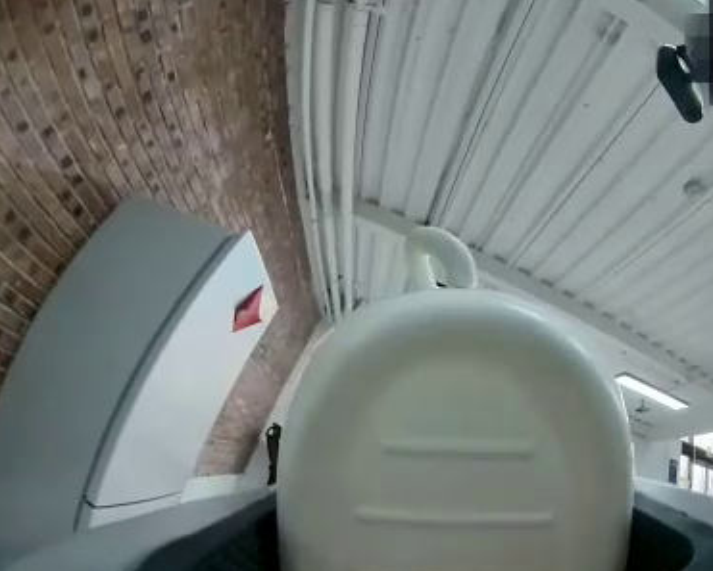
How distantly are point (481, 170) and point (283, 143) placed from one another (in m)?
1.261

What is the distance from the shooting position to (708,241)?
1035mm

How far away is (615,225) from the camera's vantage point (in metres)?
1.450

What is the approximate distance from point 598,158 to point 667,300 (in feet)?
4.716

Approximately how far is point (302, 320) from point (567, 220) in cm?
280.7

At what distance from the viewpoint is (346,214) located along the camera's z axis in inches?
85.18

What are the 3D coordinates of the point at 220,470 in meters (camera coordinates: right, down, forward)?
(-1.384, 1.642, 2.427)

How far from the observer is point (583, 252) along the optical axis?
1.749 meters

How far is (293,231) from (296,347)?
62.29 inches

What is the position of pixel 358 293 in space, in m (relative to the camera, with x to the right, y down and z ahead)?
(0.022, 0.097, 3.865)

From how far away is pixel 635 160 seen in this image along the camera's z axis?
112.6 centimetres

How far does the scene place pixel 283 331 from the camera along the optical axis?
9.901ft

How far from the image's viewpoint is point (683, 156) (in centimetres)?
91.5

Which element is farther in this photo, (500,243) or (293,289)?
(293,289)

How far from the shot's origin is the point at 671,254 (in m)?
1.280

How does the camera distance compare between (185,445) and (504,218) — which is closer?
(185,445)

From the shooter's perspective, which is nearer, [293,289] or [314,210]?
[314,210]

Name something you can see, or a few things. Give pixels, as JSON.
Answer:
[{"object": "soap dish", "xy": [454, 510]}]
